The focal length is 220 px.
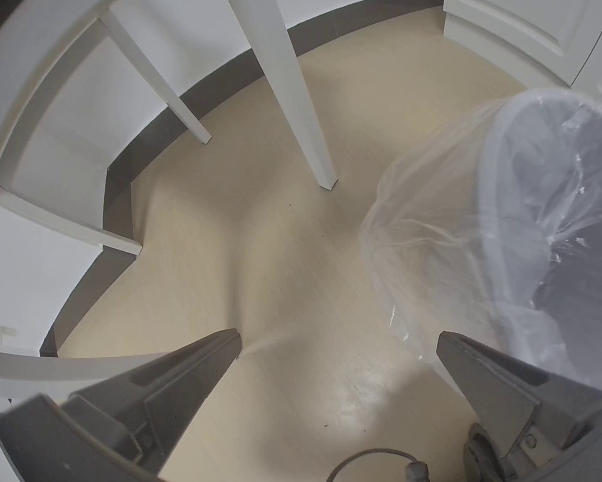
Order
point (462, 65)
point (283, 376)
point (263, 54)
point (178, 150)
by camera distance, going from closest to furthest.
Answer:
point (263, 54) → point (283, 376) → point (462, 65) → point (178, 150)

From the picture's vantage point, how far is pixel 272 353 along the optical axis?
0.328 metres

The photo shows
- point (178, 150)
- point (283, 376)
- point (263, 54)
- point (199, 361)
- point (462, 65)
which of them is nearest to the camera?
point (199, 361)

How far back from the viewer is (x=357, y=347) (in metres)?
0.290

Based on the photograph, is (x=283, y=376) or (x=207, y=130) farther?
(x=207, y=130)

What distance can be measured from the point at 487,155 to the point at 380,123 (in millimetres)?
356

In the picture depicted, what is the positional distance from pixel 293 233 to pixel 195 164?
0.344 meters

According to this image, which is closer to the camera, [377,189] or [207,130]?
[377,189]

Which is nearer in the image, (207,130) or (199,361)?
(199,361)

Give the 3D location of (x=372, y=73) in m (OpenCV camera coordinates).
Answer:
(0.162, -0.412, 0.421)

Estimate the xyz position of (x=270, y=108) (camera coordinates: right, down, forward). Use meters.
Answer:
(-0.083, -0.325, 0.483)

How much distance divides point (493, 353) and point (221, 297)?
1.303 ft

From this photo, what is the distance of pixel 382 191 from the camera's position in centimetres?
33.4

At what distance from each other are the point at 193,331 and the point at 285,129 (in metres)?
0.454

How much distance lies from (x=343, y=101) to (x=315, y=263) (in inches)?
14.12

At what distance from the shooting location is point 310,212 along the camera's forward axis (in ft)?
1.214

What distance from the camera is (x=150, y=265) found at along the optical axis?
47.1 cm

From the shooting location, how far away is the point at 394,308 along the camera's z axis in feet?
0.939

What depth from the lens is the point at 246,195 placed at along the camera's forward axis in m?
0.425

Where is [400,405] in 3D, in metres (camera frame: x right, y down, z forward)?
(0.132, 0.240, 0.246)

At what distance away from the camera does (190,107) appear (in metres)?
0.525

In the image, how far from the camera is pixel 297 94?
0.196 metres

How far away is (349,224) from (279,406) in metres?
0.317
